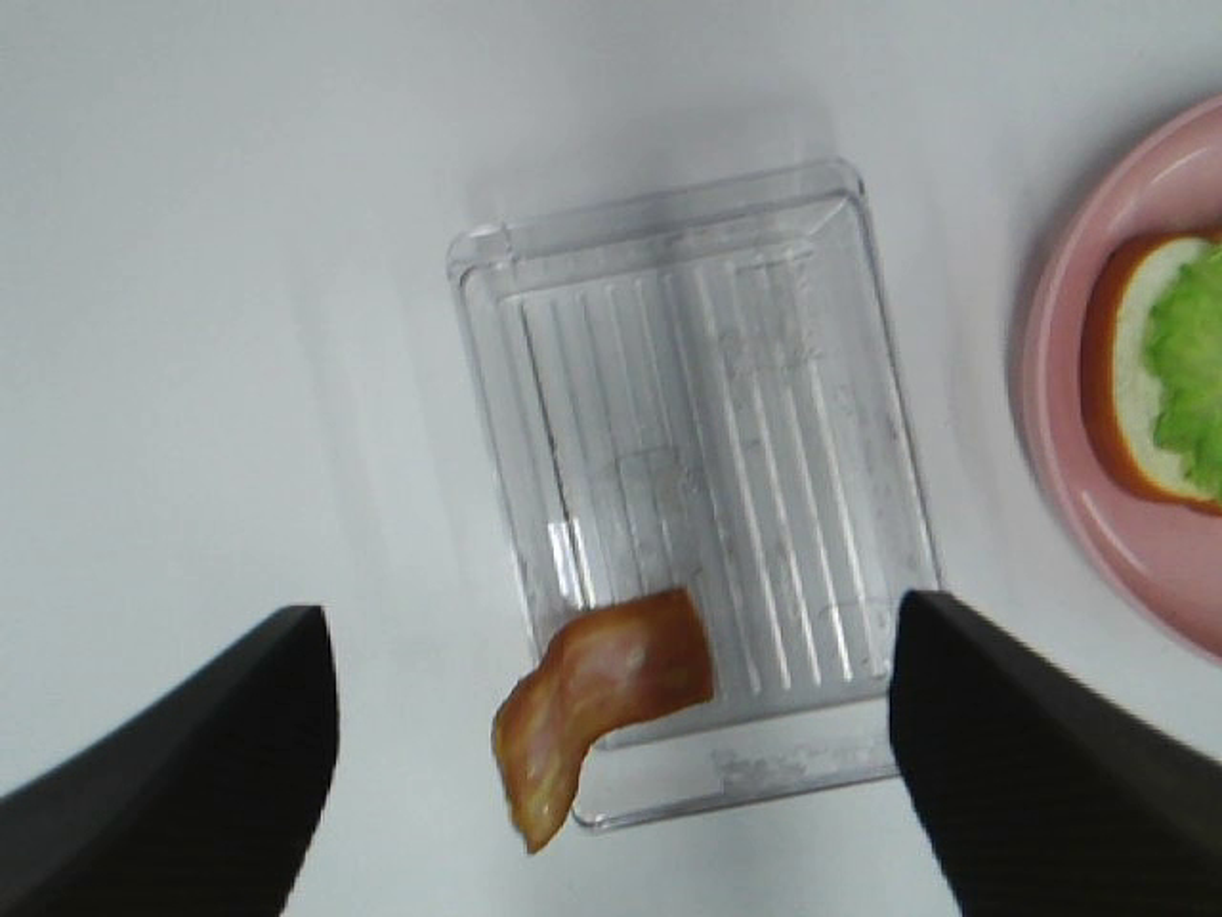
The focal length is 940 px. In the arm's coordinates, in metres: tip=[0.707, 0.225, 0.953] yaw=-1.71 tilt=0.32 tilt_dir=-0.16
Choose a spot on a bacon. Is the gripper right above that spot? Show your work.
Bacon: pixel (625, 663)
Where the gripper would land: (590, 477)
Error right in the picture ~ 0.013 m
Error up in the picture ~ -0.066 m
Picture right, in the arm's axes = (cos(yaw), sin(yaw)) = (cos(-1.71), sin(-1.71)) = (-0.139, -0.990)
Picture up, in the arm's axes = (-sin(yaw), cos(yaw)) = (0.990, -0.139)
Move = error right * picture right + error up * picture up = 0.013 * (-0.139, -0.990) + (-0.066) * (0.990, -0.139) = (-0.067, -0.004) m
New position = tip + move = (0.707, 0.225) + (-0.067, -0.004) = (0.640, 0.221) m
Distance to move = sqrt((-0.067)**2 + (-0.004)**2) = 0.067 m
Lined up (within 0.02 m)? 0.067 >= 0.02, so no
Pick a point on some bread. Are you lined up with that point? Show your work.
Bread: pixel (1121, 392)
Where the gripper would land: (590, 477)
Error right in the picture ~ 0.179 m
Error up in the picture ~ 0.034 m
Picture right, in the arm's axes = (cos(yaw), sin(yaw)) = (cos(-1.71), sin(-1.71)) = (-0.139, -0.990)
Picture up, in the arm's axes = (-sin(yaw), cos(yaw)) = (0.990, -0.139)
Move = error right * picture right + error up * picture up = 0.179 * (-0.139, -0.990) + 0.034 * (0.990, -0.139) = (0.009, -0.182) m
New position = tip + move = (0.707, 0.225) + (0.009, -0.182) = (0.716, 0.043) m
Distance to move = sqrt(0.009**2 + (-0.182)**2) = 0.182 m
Lined up (within 0.02 m)? 0.182 >= 0.02, so no
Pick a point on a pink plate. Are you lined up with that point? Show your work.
Pink plate: pixel (1159, 553)
Where the gripper would land: (590, 477)
Error right in the picture ~ 0.203 m
Error up in the picture ~ -0.023 m
Picture right, in the arm's axes = (cos(yaw), sin(yaw)) = (cos(-1.71), sin(-1.71)) = (-0.139, -0.990)
Picture up, in the arm's axes = (-sin(yaw), cos(yaw)) = (0.990, -0.139)
Move = error right * picture right + error up * picture up = 0.203 * (-0.139, -0.990) + (-0.023) * (0.990, -0.139) = (-0.051, -0.198) m
New position = tip + move = (0.707, 0.225) + (-0.051, -0.198) = (0.656, 0.027) m
Distance to move = sqrt((-0.051)**2 + (-0.198)**2) = 0.204 m
Lined up (within 0.02 m)? 0.204 >= 0.02, so no
